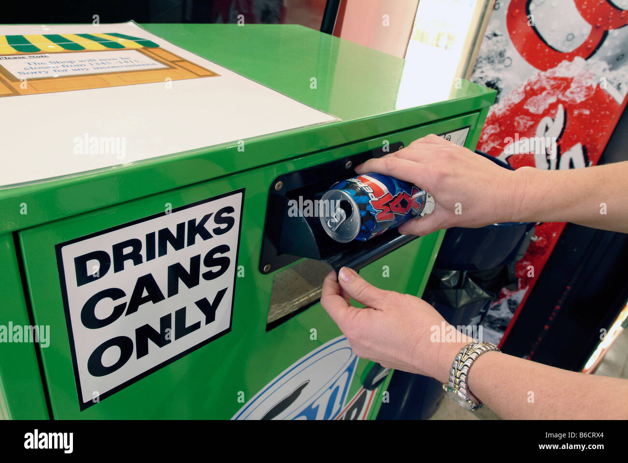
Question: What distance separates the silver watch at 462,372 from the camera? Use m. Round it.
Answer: Roughly 0.55 meters.

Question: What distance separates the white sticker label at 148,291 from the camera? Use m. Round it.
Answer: Roughly 0.48 meters.

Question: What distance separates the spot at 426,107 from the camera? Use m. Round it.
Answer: Roughly 0.61 meters.

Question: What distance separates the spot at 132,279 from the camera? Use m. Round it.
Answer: Roughly 0.46 meters.

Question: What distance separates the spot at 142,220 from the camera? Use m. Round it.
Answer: Roughly 0.44 meters.

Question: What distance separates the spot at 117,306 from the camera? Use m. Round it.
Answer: Roughly 0.46 meters.

